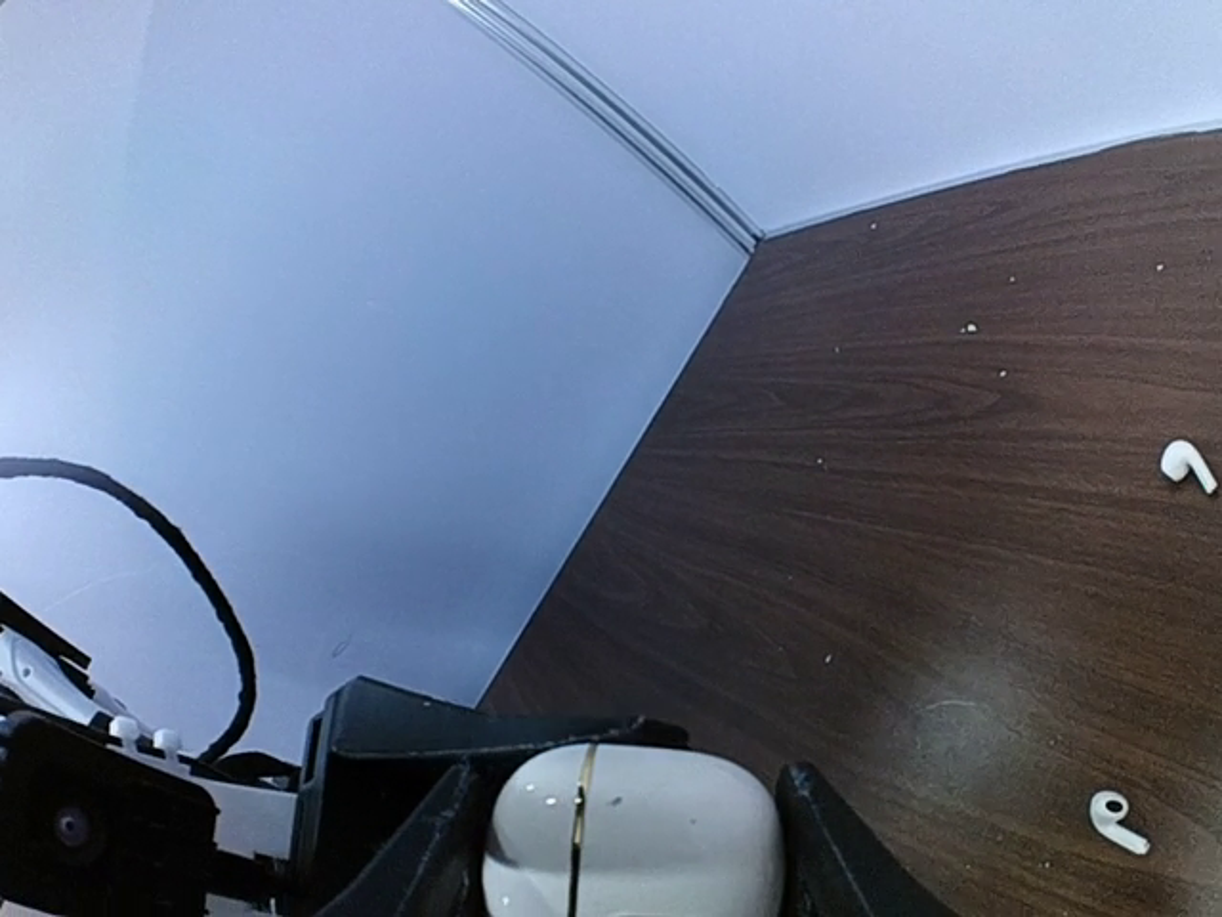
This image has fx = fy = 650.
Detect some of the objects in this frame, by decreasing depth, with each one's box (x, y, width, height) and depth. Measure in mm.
1. white wireless earbud: [1161, 439, 57, 56]; 216 mm
2. white wireless earbud: [1090, 791, 61, 65]; 169 mm

